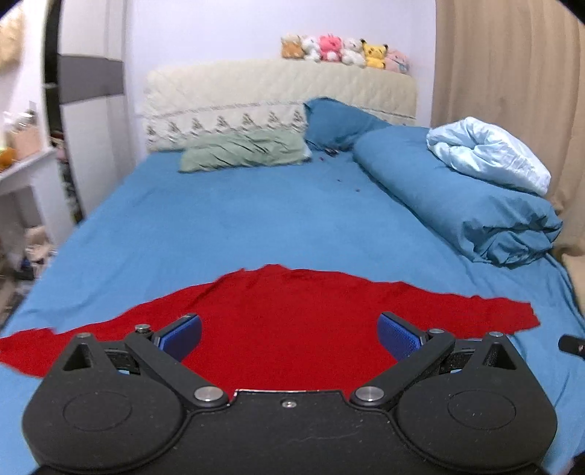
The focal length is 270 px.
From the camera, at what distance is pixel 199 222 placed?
776mm

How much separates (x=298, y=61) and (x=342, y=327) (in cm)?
156.4

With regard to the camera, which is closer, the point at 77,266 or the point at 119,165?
the point at 77,266

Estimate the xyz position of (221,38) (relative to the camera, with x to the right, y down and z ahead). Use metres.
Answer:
(-0.438, -1.333, 1.238)

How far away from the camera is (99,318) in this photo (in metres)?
0.441

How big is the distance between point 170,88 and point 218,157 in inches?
26.51

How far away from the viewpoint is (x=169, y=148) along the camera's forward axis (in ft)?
4.729

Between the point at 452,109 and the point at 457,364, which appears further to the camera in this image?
the point at 452,109

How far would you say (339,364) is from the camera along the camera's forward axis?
380 mm

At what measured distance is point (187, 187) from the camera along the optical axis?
1016 mm

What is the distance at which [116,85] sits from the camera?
3.698ft

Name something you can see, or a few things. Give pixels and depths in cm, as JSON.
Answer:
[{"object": "sweater", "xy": [292, 322], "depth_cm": 45.9}, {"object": "bed", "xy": [255, 219], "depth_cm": 80.0}]

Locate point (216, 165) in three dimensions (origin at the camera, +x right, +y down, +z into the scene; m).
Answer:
(-0.353, -0.415, 1.185)

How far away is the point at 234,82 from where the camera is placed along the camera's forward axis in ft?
4.382

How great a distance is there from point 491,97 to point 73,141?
186.9 centimetres

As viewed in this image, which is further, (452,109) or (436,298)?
(452,109)

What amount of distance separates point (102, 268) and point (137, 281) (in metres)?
0.134

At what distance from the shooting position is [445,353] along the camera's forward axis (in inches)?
3.12
